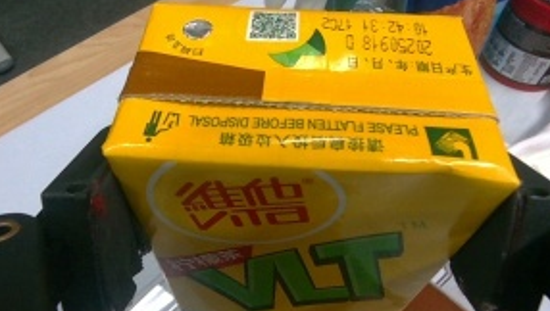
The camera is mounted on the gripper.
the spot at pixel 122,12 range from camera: 1368 mm
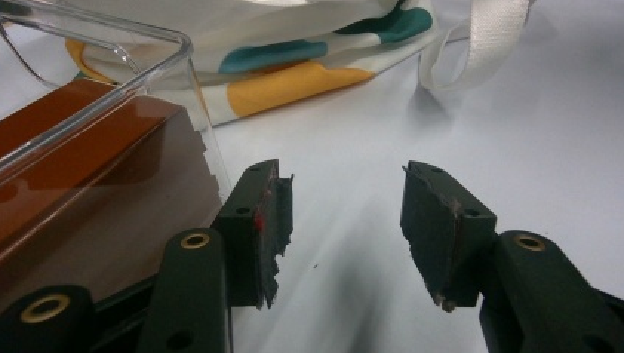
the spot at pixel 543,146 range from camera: 170 mm
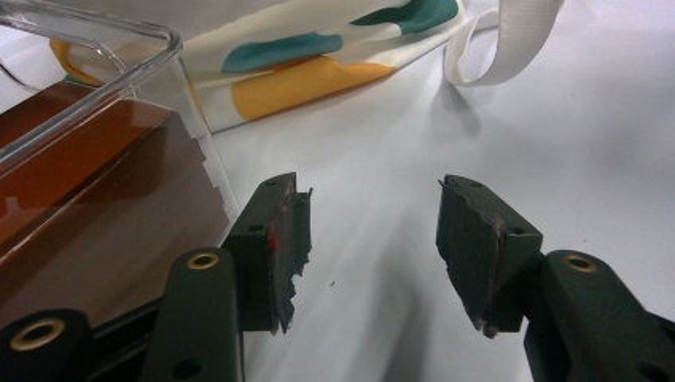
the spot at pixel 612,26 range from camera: 243 mm
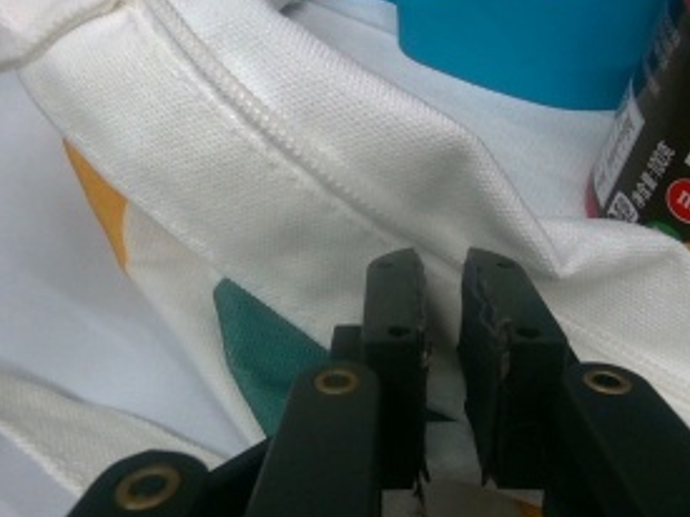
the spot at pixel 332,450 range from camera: 55 mm
